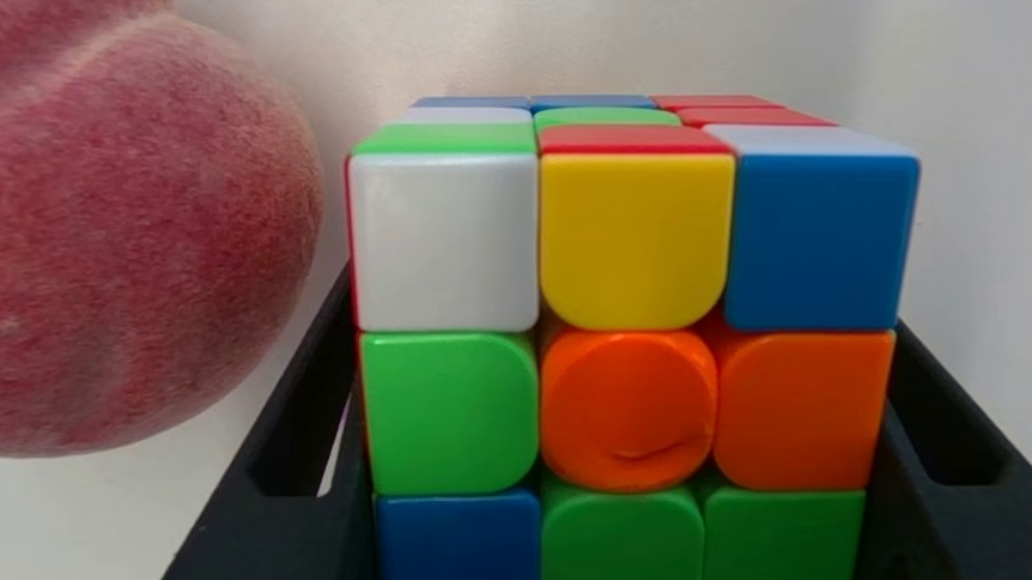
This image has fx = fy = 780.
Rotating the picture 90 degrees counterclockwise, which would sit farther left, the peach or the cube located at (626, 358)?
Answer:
the peach
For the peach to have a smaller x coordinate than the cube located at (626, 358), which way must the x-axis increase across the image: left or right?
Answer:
right
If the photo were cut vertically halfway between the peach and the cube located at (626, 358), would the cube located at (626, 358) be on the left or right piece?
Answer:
right
